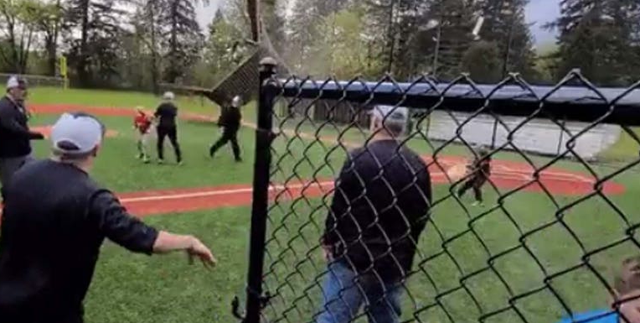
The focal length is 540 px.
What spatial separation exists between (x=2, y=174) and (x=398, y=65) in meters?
36.5

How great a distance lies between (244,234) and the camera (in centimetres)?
690

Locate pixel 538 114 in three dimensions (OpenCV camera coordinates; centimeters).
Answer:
(40, -9, 100)

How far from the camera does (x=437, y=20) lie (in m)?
39.3

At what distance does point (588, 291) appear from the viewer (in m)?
5.48

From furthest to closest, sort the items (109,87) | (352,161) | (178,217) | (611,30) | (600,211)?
(109,87) → (611,30) → (600,211) → (178,217) → (352,161)

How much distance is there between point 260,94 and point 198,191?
25.8 feet

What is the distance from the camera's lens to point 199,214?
780 centimetres

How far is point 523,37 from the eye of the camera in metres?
34.9

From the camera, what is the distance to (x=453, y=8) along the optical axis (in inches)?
1594

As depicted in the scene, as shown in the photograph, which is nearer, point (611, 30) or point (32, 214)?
point (32, 214)

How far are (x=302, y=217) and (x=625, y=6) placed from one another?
105 ft

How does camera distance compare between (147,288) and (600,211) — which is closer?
(147,288)

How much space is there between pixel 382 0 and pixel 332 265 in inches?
1769

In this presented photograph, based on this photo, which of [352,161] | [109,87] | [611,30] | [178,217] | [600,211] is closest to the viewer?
[352,161]

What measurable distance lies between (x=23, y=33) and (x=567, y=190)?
4736 centimetres

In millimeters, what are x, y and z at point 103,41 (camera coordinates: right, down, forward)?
(-19015, -10526, 47638)

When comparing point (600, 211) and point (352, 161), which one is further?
point (600, 211)

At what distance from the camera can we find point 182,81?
45407 mm

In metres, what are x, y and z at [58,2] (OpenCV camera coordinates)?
(-23.03, -13.94, 47.74)

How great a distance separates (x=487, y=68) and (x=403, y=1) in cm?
1179

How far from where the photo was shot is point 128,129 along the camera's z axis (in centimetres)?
1990

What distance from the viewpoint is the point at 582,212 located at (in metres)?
9.83
